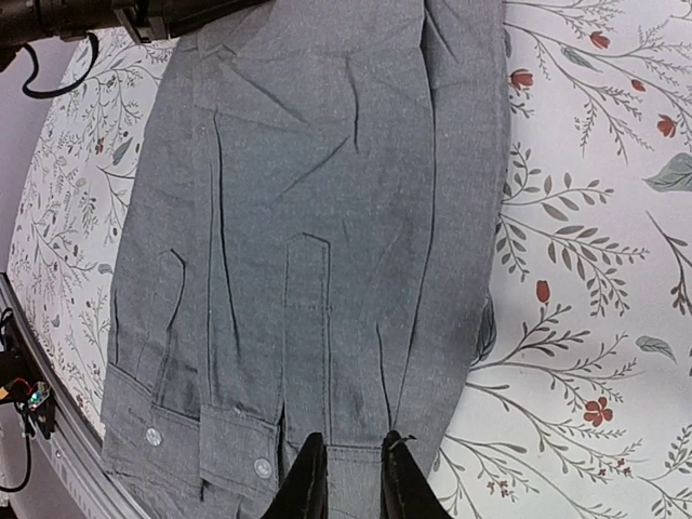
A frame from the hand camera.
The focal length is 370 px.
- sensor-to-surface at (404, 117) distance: 17 cm.
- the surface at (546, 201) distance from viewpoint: 15 cm.
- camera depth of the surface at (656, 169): 12 cm.
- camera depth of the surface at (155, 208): 24 cm.
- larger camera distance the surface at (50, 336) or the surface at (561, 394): The surface at (50, 336).
